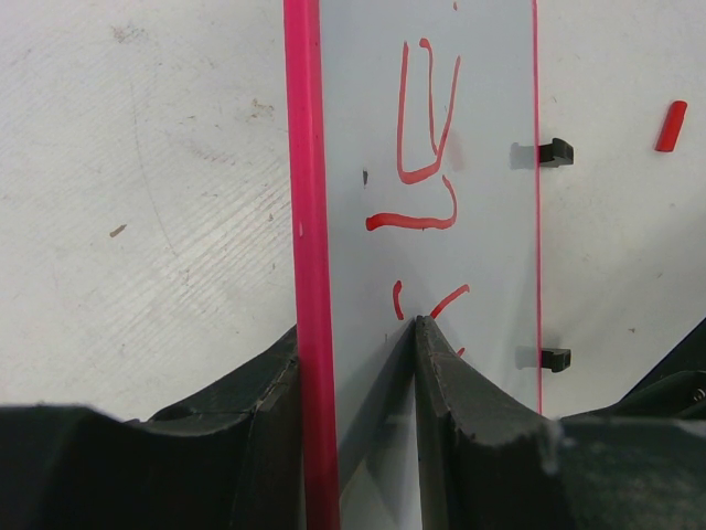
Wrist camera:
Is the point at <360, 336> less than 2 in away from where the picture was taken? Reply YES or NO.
NO.
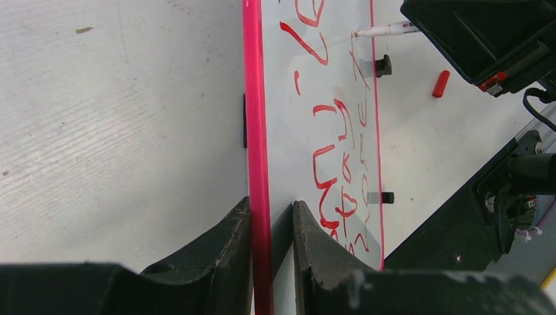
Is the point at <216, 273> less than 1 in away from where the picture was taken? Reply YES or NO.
NO.
